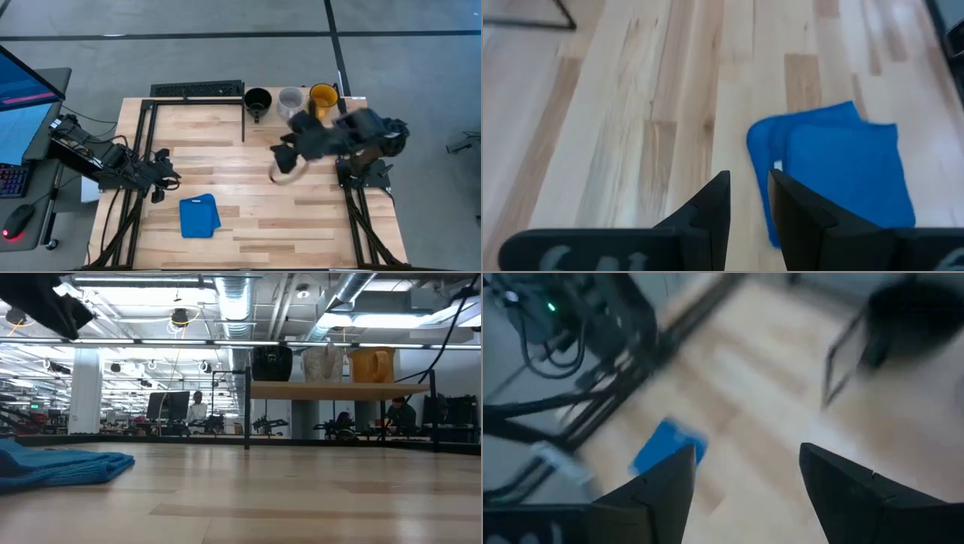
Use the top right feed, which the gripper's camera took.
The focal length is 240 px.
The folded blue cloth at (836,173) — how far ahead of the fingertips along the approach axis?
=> 13.8 centimetres or so.
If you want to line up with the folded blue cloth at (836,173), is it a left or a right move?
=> Easy: right.
